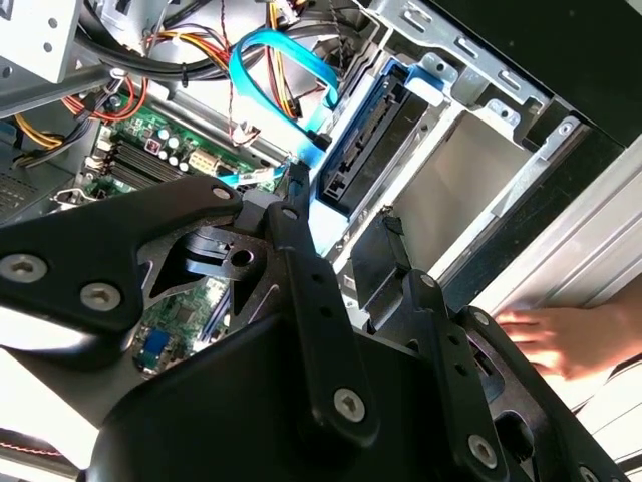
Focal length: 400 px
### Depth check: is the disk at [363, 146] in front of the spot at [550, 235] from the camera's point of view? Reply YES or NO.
YES

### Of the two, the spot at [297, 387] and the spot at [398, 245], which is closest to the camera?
The spot at [297, 387]

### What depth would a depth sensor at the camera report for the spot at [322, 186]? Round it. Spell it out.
Twenty centimetres

